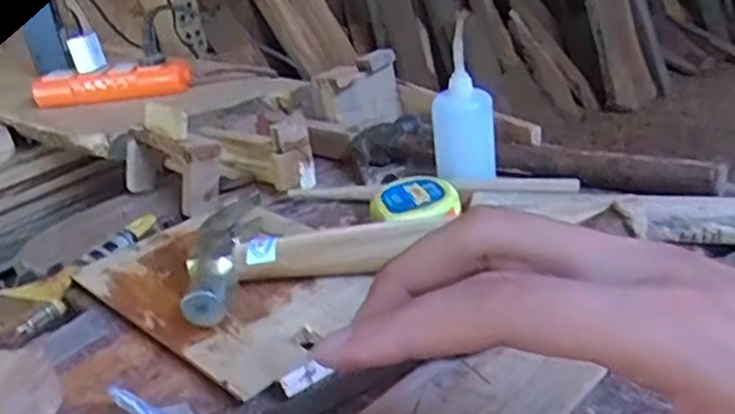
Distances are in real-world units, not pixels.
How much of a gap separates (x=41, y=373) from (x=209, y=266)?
0.112 m

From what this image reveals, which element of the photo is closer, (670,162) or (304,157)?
(670,162)

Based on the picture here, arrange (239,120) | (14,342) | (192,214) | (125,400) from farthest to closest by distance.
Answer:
(239,120) > (192,214) > (14,342) > (125,400)

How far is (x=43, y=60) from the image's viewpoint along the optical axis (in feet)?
3.620

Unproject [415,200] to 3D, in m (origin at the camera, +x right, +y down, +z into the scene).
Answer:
(0.036, -0.005, 0.520)

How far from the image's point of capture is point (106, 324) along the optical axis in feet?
1.592

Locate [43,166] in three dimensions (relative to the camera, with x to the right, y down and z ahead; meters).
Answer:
(-0.441, -0.055, 0.949)

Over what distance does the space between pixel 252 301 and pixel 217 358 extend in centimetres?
5.3

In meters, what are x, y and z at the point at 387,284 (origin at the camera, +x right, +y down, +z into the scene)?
(0.006, 0.024, 0.218)

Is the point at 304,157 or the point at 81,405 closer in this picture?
the point at 81,405

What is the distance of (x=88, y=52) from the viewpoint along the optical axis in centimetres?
94.6

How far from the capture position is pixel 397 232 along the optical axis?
1.519 ft

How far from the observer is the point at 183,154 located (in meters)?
0.640

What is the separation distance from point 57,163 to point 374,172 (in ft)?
1.711

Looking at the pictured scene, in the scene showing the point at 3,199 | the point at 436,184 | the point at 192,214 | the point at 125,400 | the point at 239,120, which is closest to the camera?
the point at 125,400

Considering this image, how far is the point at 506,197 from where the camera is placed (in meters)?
0.545

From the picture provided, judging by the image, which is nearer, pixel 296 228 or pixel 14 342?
pixel 14 342

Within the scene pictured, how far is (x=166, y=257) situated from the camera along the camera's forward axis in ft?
1.688

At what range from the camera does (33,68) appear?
1.108 m

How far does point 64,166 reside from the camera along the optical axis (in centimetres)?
96.0

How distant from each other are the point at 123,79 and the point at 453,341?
86.7 cm

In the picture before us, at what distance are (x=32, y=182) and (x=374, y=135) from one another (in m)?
0.522

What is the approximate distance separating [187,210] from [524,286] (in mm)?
508
